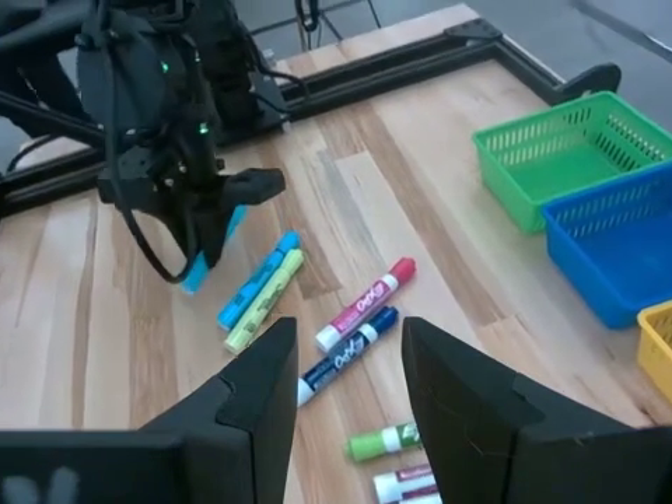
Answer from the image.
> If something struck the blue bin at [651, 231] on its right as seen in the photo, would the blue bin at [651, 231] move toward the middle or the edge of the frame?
the middle
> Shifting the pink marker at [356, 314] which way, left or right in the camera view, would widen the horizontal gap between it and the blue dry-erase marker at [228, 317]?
right
